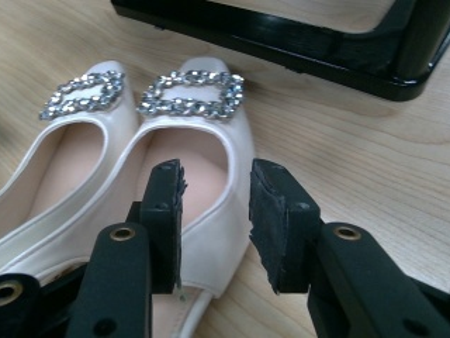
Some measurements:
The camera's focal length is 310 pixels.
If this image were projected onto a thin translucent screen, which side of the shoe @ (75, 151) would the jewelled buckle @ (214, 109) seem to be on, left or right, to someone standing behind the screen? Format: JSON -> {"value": "left"}
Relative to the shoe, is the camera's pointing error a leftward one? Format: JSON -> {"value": "no"}
